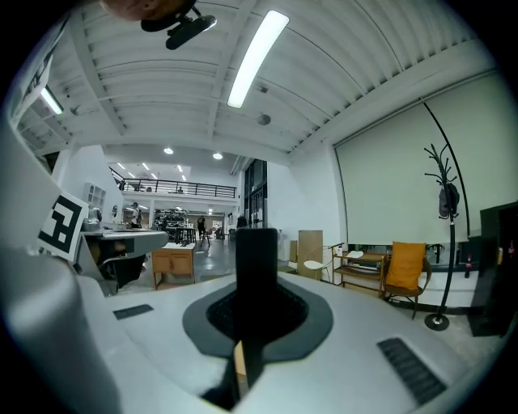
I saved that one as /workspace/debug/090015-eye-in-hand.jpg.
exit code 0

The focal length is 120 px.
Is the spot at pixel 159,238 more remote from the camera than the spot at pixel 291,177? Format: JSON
{"value": false}
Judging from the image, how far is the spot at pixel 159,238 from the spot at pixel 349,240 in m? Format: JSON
{"value_m": 2.28}
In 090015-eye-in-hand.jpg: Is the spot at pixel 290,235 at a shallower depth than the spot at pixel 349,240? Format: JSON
{"value": false}
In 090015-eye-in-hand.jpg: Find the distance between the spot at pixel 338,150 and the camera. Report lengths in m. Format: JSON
{"value_m": 1.95}
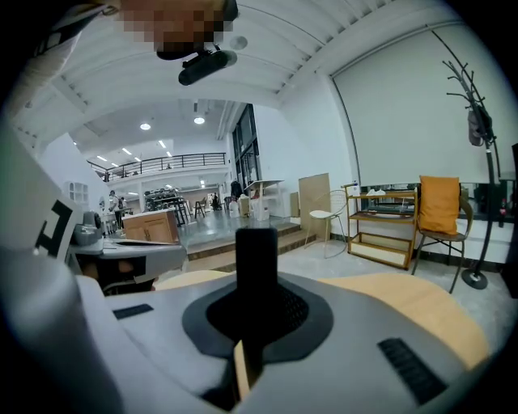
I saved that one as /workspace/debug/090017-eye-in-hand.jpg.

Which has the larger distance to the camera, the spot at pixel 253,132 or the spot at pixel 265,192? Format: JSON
{"value": "spot at pixel 253,132"}
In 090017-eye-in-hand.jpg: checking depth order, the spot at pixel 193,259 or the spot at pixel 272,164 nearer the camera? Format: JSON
{"value": "spot at pixel 193,259"}
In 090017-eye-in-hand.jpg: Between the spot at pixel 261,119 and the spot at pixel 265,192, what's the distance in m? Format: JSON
{"value_m": 2.03}
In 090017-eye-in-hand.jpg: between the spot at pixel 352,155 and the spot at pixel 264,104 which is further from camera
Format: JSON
{"value": "spot at pixel 264,104"}
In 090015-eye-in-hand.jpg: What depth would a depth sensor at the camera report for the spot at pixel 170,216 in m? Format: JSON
{"value_m": 6.10}
